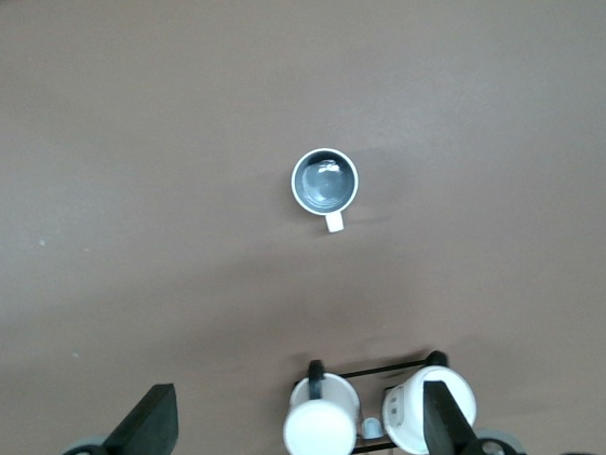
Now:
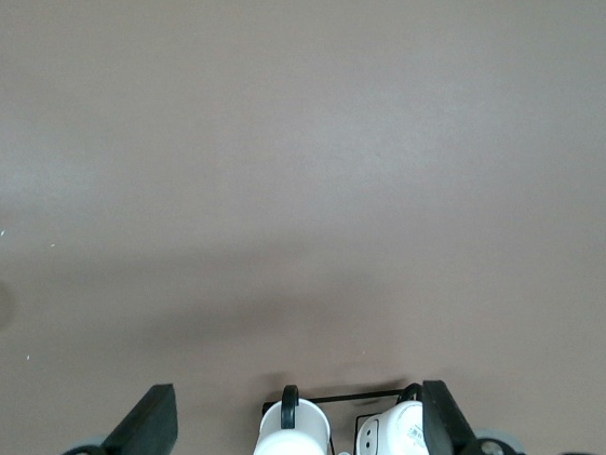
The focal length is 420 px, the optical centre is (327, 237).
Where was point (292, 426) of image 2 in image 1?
[318, 396]
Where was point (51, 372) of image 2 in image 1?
[97, 366]
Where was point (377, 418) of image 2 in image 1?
[401, 386]
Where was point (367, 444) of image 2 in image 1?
[394, 410]
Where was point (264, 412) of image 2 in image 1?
[294, 388]
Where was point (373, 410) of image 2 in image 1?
[399, 381]
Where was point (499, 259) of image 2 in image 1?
[510, 225]
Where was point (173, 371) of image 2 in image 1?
[207, 357]
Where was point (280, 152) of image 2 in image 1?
[287, 142]
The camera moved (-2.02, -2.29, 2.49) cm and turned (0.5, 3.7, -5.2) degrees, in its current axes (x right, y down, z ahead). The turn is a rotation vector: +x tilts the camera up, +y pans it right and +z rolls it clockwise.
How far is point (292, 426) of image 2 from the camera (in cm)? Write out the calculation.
Same point in image 1: (318, 396)
Lens distortion: small
Corrected for the turn = (318, 396) rotated by (-0.5, -3.7, 5.2) degrees = (276, 398)
Parallax in y = 398 - 426 = -28 px
Pixels from centre = 398 - 237 = 161 px
Depth = (focal length × move down - pixels from centre × move ahead) / parallax = (420 × (-2.29) - 161 × 2.49) / (-28) = (-961.8 - 400.89) / (-28) = -1362.69 / (-28) = 48.7 cm
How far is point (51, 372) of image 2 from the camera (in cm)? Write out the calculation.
Same point in image 1: (97, 366)
Lens distortion: small
Corrected for the turn = (97, 366) rotated by (-0.5, -3.7, 5.2) degrees = (48, 352)
Parallax in y = 352 - 372 = -20 px
Pixels from centre = 352 - 237 = 115 px
Depth = (focal length × move down - pixels from centre × move ahead) / parallax = (420 × (-2.29) - 115 × 2.49) / (-20) = (-961.8 - 286.35) / (-20) = -1248.15 / (-20) = 62.4 cm
